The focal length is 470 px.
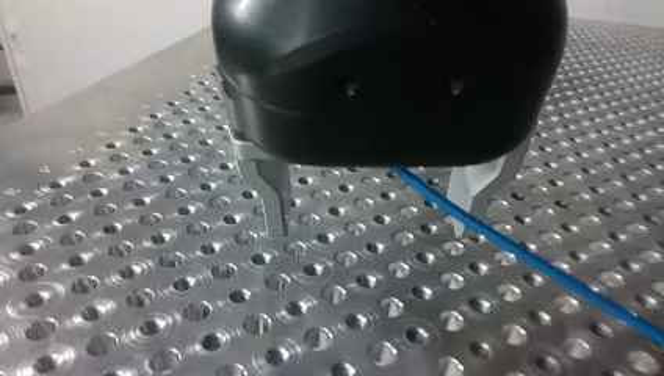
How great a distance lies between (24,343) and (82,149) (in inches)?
4.84

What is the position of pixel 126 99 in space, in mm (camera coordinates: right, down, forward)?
(-128, -63, 289)

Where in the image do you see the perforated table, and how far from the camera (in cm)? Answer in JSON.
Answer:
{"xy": [155, 312], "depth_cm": 15.3}

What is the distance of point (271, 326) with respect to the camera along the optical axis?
0.152 m

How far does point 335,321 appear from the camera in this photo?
0.155 metres

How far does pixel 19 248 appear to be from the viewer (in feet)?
0.564

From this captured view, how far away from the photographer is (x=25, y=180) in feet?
0.683

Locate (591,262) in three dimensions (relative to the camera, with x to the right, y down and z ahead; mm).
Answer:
(101, 24, 191)

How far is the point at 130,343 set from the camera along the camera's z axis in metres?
0.142

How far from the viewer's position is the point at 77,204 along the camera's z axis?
0.197 metres

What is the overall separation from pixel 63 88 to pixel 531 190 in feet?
4.902

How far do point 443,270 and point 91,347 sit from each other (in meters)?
0.120

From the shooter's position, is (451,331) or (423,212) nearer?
(451,331)

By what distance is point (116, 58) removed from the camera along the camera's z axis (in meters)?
1.295

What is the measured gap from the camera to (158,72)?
0.332m

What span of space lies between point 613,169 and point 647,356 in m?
0.136

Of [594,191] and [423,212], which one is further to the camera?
[594,191]

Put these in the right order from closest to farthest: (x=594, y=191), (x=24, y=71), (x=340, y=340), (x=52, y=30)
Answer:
1. (x=340, y=340)
2. (x=594, y=191)
3. (x=52, y=30)
4. (x=24, y=71)
